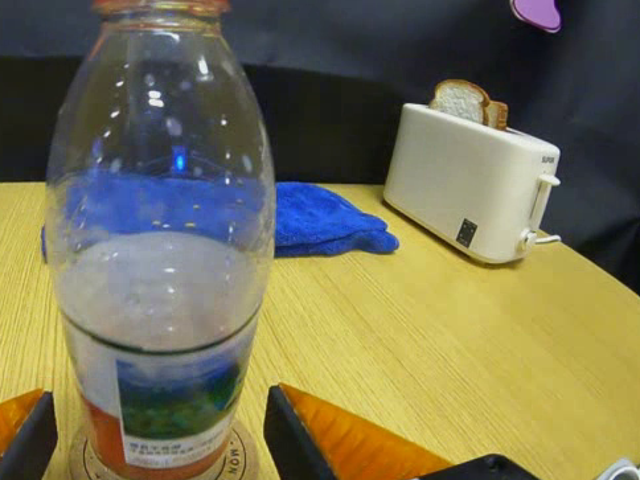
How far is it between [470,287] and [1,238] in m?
0.457

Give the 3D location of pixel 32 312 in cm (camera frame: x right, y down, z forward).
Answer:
(-18.6, 5.8, 22.9)

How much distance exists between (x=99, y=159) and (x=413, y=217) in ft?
1.551

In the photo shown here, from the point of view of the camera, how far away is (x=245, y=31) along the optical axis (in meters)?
0.431

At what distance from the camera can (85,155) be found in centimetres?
7.5

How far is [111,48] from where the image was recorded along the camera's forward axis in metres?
0.075

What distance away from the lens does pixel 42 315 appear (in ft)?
0.755

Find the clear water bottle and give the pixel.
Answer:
[160, 180]

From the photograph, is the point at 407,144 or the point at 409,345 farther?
the point at 407,144

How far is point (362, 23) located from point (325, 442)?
538 mm

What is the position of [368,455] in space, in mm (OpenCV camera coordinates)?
(19, 69, 108)

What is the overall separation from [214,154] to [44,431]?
4.61 inches

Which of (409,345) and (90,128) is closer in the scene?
(90,128)

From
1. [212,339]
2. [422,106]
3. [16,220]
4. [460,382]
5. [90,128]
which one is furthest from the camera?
[422,106]

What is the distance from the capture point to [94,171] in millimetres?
75

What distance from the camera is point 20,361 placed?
0.614ft

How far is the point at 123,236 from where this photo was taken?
0.259 feet

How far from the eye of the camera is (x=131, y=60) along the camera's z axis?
0.075 m
